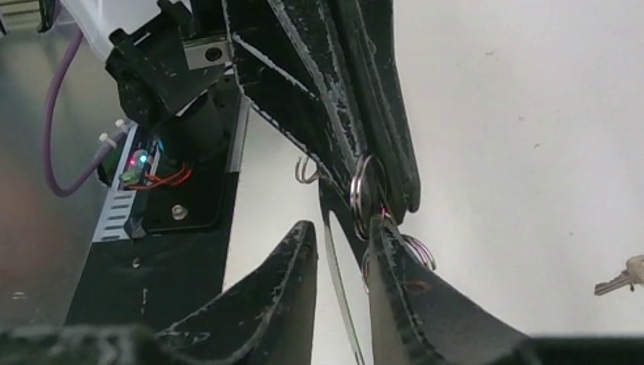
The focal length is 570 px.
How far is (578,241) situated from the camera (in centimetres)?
42.6

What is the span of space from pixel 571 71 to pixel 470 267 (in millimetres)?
246

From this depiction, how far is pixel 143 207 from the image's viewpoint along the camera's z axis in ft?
1.703

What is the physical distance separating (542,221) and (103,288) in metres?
0.360

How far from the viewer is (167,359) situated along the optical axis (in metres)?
0.040

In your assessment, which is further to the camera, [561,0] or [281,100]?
[561,0]

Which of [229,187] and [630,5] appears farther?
[630,5]

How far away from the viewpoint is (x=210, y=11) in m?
0.197

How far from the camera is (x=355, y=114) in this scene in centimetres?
15.2

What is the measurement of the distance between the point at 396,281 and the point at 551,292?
0.348 m

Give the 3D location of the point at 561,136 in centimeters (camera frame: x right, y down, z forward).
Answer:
(21.3, -4.1, 49.2)

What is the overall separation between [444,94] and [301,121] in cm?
40.3

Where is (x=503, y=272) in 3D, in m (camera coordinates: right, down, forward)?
(0.137, 0.068, 0.421)

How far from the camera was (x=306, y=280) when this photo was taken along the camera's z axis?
113 mm

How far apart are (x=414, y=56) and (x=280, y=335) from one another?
0.547 metres

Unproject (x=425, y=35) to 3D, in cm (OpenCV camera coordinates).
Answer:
(11.4, -16.2, 61.3)

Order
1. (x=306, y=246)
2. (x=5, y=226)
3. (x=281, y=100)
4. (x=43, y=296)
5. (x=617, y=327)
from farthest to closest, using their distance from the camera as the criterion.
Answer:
(x=5, y=226) > (x=43, y=296) > (x=617, y=327) > (x=281, y=100) > (x=306, y=246)

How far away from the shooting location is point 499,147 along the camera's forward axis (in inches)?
19.56

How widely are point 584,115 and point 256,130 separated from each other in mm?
311

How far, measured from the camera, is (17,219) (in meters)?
0.539

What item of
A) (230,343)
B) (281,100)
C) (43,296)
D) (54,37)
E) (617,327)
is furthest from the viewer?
(54,37)

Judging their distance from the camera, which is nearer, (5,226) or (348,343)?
(348,343)

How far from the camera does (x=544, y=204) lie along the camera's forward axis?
0.452 m
